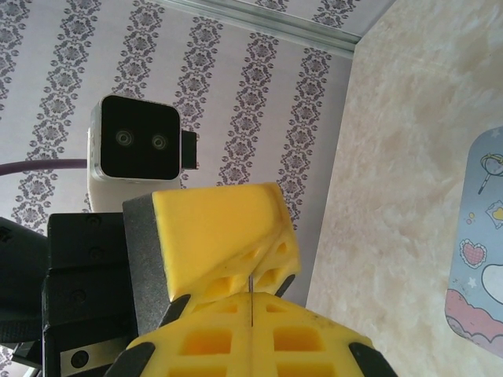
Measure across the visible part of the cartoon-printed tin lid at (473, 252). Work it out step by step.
Real span: about 12.3 cm
Endpoints: (473, 143), (473, 342)
Apparent span = 342 - 143 = 199 px
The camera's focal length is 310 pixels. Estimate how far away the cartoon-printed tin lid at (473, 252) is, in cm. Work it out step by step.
Depth = focal length * real span / apparent span = 310 * 12.3 / 199 = 19.2 cm
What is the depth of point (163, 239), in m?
0.093
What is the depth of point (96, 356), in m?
0.120
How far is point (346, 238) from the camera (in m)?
0.527
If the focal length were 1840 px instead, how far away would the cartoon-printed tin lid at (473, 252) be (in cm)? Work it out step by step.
Depth = focal length * real span / apparent span = 1840 * 12.3 / 199 = 113.7 cm
